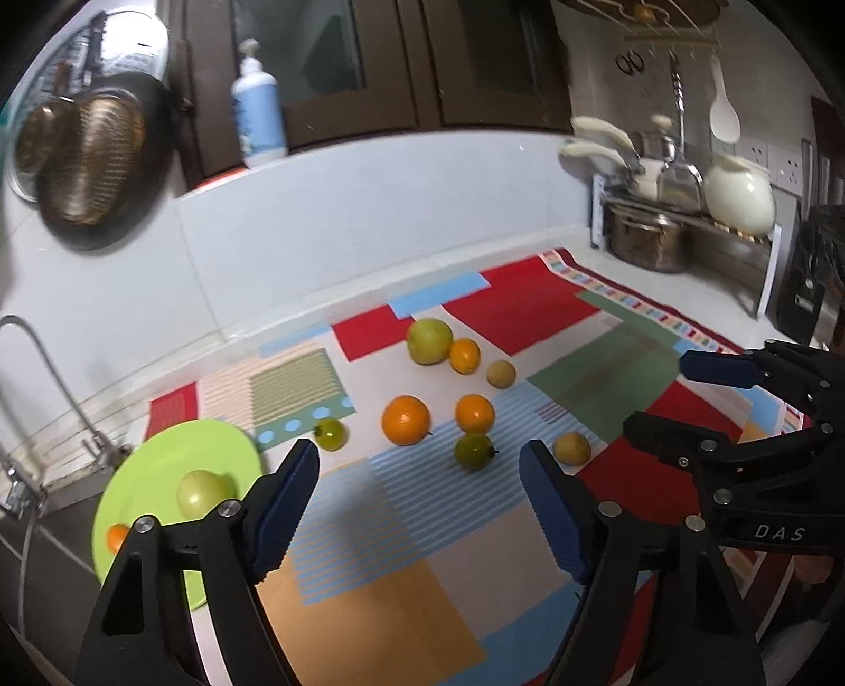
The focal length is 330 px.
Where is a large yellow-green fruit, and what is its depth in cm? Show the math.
Pixel: (429, 339)
Edges: (406, 341), (452, 341)
Apparent span = 452 − 406 = 46 px
Real span ≈ 4.9 cm
Depth = focal length × real span / apparent span = 330 × 4.9 / 46 = 35.2 cm
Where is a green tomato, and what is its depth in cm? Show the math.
Pixel: (330, 434)
Edges: (317, 421), (342, 446)
Apparent span = √((342 − 317)² + (446 − 421)²) = 35 px
Real span ≈ 3.0 cm
Depth = focal length × real span / apparent span = 330 × 3.0 / 35 = 28.3 cm
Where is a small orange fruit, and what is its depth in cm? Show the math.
Pixel: (406, 418)
Edges: (388, 438), (423, 403)
Apparent span = √((423 − 388)² + (438 − 403)²) = 49 px
Real span ≈ 4.0 cm
Depth = focal length × real span / apparent span = 330 × 4.0 / 49 = 26.9 cm
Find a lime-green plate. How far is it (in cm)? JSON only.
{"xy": [212, 451], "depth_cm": 26.6}
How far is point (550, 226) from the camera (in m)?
0.566
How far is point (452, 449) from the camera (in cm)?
25.8
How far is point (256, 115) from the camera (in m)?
0.278
